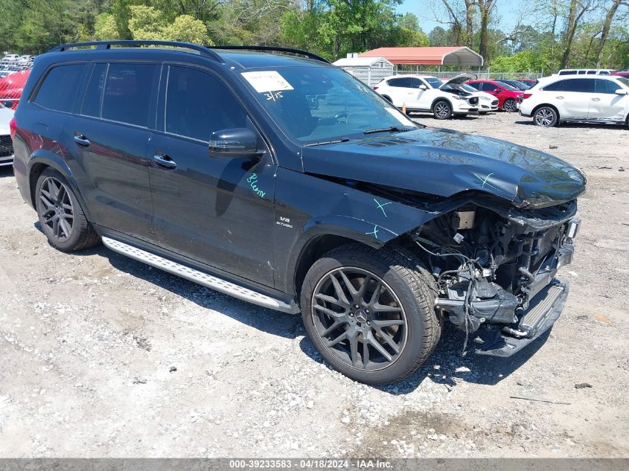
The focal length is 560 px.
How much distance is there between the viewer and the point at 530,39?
62250 millimetres

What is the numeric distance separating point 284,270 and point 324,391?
2.68ft

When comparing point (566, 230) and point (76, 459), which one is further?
point (566, 230)

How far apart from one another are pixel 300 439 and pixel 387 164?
5.28 ft

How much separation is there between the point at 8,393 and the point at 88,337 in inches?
29.9

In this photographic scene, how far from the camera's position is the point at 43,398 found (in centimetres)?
342

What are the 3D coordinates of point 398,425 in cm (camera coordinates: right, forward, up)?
(48, 320, -109)

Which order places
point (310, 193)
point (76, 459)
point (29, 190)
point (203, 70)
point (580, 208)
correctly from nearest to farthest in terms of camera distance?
1. point (76, 459)
2. point (310, 193)
3. point (203, 70)
4. point (29, 190)
5. point (580, 208)

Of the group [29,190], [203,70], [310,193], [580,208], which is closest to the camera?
[310,193]

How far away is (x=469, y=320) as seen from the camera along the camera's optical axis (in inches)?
123

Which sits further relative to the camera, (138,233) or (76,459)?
(138,233)

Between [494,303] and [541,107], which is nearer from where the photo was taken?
[494,303]

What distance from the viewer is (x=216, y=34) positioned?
56625mm

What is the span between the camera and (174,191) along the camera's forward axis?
4195 mm

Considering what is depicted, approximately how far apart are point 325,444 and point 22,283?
3470 mm

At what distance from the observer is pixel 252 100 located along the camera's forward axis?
3746mm

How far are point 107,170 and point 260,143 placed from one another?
1.79 metres

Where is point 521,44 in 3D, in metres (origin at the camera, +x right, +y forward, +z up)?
(25.65, 69.38, 23.71)

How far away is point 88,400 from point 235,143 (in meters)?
1.81

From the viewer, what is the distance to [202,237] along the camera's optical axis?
13.5 feet

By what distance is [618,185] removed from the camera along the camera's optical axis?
30.8 feet

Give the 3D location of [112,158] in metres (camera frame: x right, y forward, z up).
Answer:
(-1.69, 4.67, 0.64)

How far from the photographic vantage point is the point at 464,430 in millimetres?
3164
